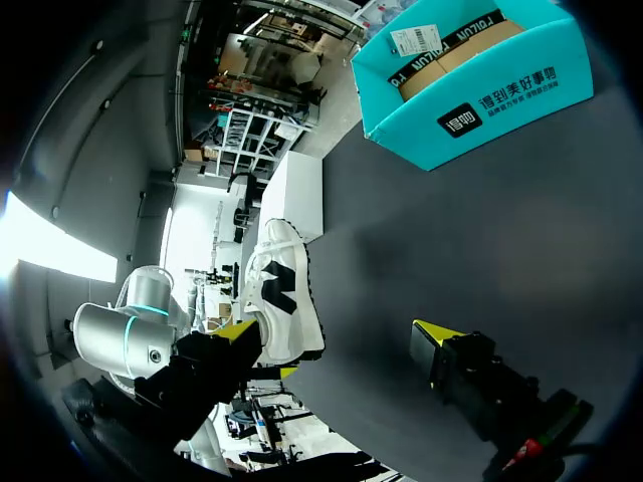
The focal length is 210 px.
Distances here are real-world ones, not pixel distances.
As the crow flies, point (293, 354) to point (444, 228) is 12.8 inches.
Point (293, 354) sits 11.8 inches from the camera.
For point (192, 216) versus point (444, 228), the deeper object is point (192, 216).
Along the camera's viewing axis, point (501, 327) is 8.5 inches out.
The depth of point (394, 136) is 10.6 inches.
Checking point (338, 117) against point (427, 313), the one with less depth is point (427, 313).
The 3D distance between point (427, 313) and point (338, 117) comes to 110.8 inches.
